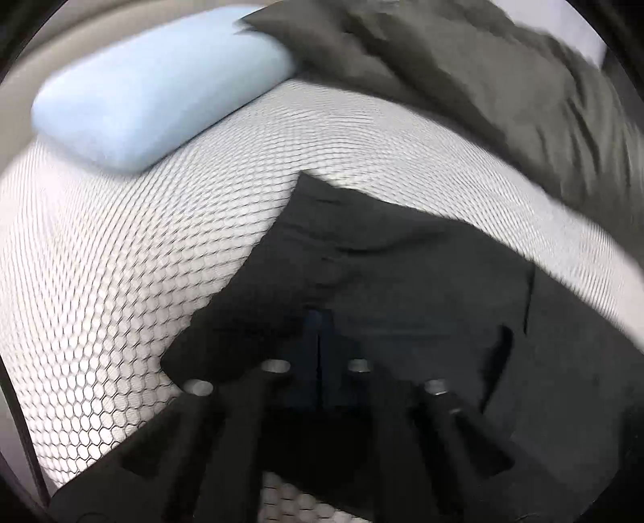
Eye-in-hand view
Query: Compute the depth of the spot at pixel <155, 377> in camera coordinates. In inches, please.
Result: 4.5 inches
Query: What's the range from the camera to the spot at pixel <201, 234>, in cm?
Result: 16.9 centimeters
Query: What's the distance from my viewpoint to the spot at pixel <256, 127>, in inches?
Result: 9.9 inches
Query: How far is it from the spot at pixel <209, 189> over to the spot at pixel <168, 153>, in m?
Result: 0.093 meters
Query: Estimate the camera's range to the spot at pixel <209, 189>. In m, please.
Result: 0.194 meters
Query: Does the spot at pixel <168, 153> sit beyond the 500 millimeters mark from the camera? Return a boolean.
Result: false
